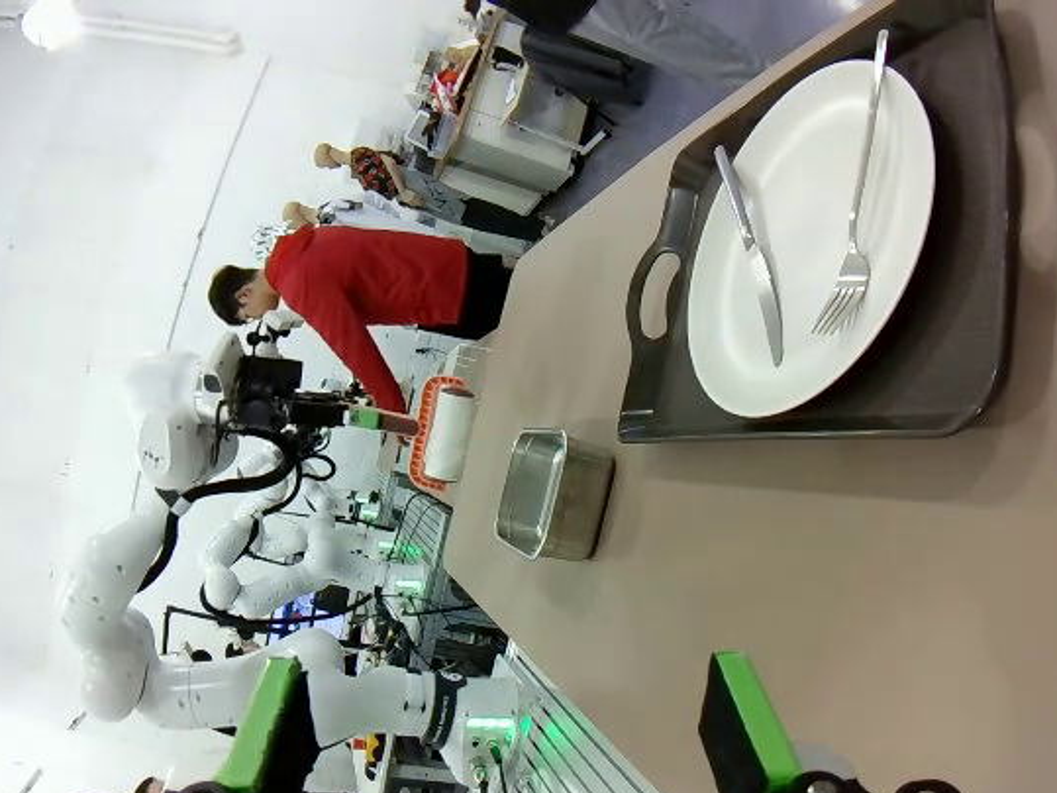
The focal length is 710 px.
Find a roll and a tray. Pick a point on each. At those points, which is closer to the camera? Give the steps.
Roll: at (455, 403), depth ≈ 81.3 cm
Tray: at (932, 373), depth ≈ 31.8 cm
Compare the depths: 31.8 < 81.3
Closer to the camera: tray
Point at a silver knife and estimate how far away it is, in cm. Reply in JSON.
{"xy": [765, 285], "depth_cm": 45.4}
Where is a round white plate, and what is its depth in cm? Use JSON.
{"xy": [797, 165], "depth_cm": 44.7}
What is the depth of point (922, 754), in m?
0.273
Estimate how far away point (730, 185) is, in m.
0.502
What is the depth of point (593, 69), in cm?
306.3
